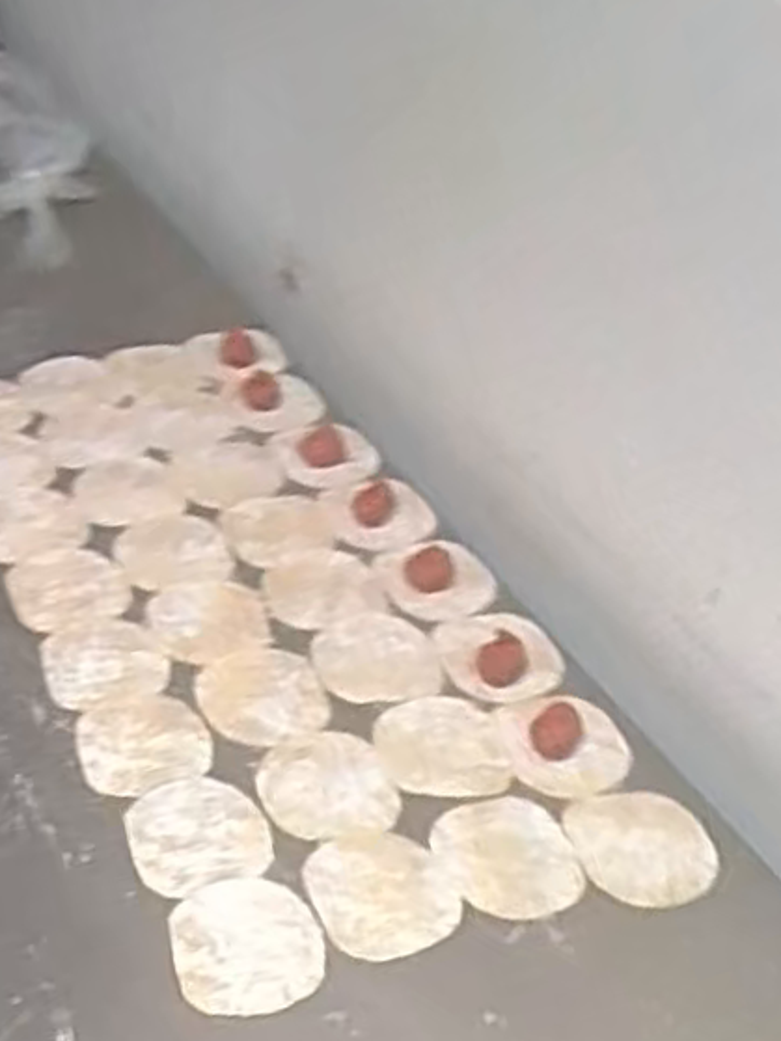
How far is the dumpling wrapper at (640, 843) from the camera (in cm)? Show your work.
Edges: (573, 849), (717, 849)
Actual size ≈ 8.4 cm
Size in pixels = 717 - 573 = 144 px
Focal length ≈ 1250 px
Distance = focal length * actual size / size in pixels = 1250 * 8.4 / 144 = 72.9 cm
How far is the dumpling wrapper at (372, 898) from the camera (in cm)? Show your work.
Edges: (307, 895), (461, 896)
Actual size ≈ 8.5 cm
Size in pixels = sqrt((461 - 307)^2 + (896 - 895)^2) = 154 px
Distance = focal length * actual size / size in pixels = 1250 * 8.5 / 154 = 69.0 cm
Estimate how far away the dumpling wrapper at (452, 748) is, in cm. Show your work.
Edges: (374, 748), (505, 748)
Actual size ≈ 8.1 cm
Size in pixels = 505 - 374 = 131 px
Distance = focal length * actual size / size in pixels = 1250 * 8.1 / 131 = 77.3 cm
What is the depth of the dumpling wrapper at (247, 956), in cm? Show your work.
Edges: (170, 948), (326, 948)
Actual size ≈ 8.2 cm
Size in pixels = 326 - 170 = 156 px
Distance = focal length * actual size / size in pixels = 1250 * 8.2 / 156 = 65.7 cm
